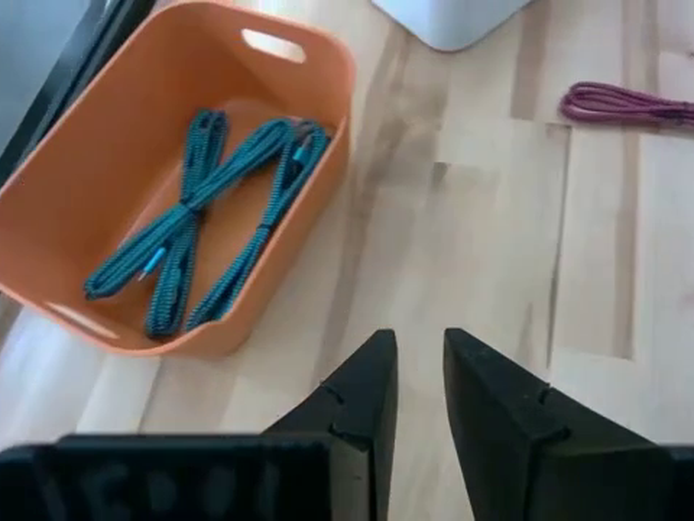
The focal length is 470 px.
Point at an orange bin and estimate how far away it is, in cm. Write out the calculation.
Position in the image: (93, 185)
Opposite edges: (74, 106), (299, 248)
Size in the image = √((299 - 74)² + (248 - 106)²) = 266 px
Real size ≈ 15.4 cm
Distance from the camera = focal length × real size / size in the image = 470 × 15.4 / 266 = 27.2 cm
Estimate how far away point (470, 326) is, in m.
0.28
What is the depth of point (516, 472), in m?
0.06
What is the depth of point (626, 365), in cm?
25.8
